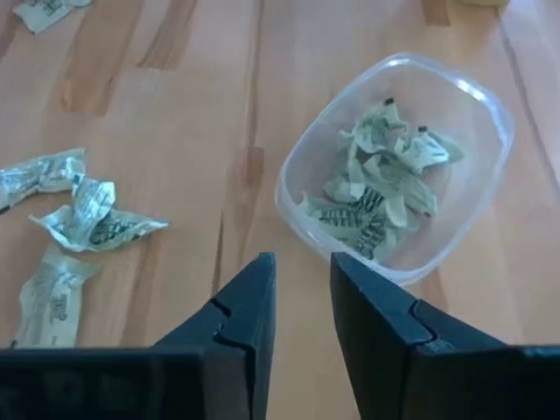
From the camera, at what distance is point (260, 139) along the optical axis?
0.850 ft

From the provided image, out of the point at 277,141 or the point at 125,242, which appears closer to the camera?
the point at 125,242

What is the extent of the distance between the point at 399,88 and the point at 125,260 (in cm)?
21.1

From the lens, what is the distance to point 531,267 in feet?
0.762

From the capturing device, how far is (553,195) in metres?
0.257

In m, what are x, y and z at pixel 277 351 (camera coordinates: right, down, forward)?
(-0.002, 0.074, 0.199)

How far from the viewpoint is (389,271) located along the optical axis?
0.173 metres

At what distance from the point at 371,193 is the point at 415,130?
6.2 centimetres

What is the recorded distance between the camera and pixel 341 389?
0.194 m

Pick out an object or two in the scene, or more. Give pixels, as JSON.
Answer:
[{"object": "clear tub", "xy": [482, 111]}]

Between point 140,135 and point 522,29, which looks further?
point 522,29

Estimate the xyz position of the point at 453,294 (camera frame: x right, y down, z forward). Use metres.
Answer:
(0.100, 0.049, 0.221)

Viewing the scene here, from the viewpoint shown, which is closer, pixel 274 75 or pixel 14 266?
pixel 14 266

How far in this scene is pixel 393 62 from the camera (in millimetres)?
238

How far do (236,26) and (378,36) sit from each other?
118 mm

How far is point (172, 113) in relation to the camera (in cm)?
26.3

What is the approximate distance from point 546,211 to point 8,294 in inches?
12.92

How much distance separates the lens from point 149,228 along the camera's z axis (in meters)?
0.210
